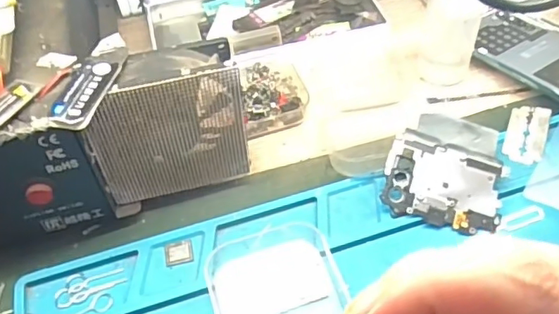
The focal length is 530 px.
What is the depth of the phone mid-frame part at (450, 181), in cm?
30.2
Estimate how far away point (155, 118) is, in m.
0.28
